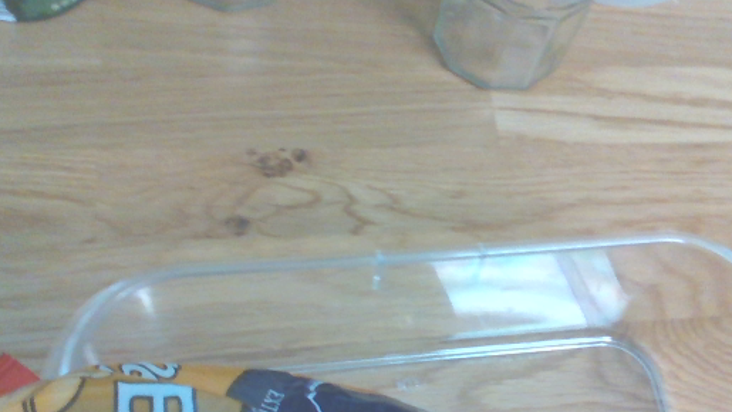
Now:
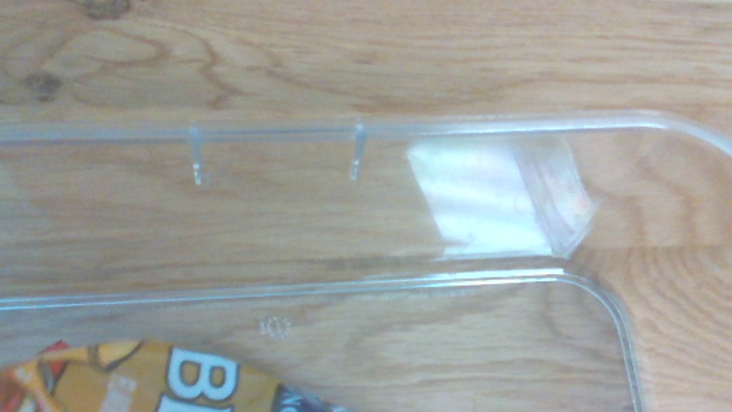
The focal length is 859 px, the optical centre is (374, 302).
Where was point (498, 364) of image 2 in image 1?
[566, 406]
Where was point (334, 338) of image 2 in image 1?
[449, 391]
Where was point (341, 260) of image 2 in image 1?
[450, 336]
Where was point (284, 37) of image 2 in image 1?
[398, 182]
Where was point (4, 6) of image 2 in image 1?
[208, 171]
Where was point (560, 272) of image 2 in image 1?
[606, 339]
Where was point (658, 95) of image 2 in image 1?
[666, 211]
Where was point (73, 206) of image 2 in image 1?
[265, 306]
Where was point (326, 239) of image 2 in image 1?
[438, 322]
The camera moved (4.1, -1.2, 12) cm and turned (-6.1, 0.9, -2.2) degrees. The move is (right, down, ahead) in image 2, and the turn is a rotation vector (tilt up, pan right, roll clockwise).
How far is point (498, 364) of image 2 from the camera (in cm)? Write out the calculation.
Same point in image 1: (566, 406)
Lens distortion: small
With the camera's turn undone = (566, 406) rotated by (6.1, -0.9, 2.2) degrees = (548, 321)
Shift in x = 548 − 498 = 50 px
Pixels from centre = 548 − 374 = 174 px
Depth = (focal length × move right − pixels from centre × move ahead) ÷ shift = (859 × 4.1 − 174 × 12) ÷ 50 = (3521.9 − 2088) ÷ 50 = 1433.9 ÷ 50 = 28.7 cm
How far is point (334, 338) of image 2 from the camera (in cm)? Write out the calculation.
Same point in image 1: (449, 391)
Lens distortion: small
With the camera's turn undone = (449, 391) rotated by (6.1, -0.9, 2.2) degrees = (433, 302)
Shift in x = 433 − 334 = 99 px
Pixels from centre = 433 − 374 = 59 px
Depth = (focal length × move right − pixels from centre × move ahead) ÷ shift = (859 × 4.1 − 59 × 12) ÷ 99 = (3521.9 − 708) ÷ 99 = 2813.9 ÷ 99 = 28.4 cm
